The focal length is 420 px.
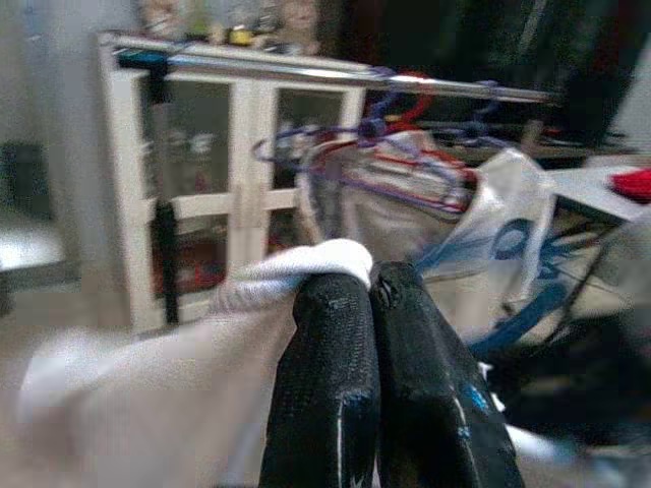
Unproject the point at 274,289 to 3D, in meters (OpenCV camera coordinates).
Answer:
(-0.012, 0.010, 0.089)

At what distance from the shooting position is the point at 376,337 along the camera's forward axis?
7.2cm

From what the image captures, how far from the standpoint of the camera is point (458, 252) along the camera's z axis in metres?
0.680

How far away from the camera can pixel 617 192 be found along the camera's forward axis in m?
0.964

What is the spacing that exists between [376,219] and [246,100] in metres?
0.570

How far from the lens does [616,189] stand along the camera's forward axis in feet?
3.181

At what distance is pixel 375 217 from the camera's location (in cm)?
76.5

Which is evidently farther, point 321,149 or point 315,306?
point 321,149

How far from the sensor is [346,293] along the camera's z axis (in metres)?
0.075

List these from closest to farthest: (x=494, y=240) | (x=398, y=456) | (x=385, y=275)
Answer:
(x=398, y=456), (x=385, y=275), (x=494, y=240)

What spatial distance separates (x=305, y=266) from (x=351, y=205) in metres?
0.704

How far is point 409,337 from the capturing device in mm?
68

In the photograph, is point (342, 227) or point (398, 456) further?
point (342, 227)

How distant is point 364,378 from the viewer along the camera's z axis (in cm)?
5.9

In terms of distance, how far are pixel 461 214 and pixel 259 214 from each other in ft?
2.454

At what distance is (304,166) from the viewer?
737 millimetres

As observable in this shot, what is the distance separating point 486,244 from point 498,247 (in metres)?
0.036

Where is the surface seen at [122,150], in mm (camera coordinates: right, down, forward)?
(-497, -224, 991)

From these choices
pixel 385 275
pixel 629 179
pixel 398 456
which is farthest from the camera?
pixel 629 179

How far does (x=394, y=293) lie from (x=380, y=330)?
0.033ft

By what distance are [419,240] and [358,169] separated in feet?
0.549

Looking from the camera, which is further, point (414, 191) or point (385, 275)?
point (414, 191)

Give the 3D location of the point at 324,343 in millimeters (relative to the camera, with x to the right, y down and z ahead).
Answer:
(-1, 15, 63)
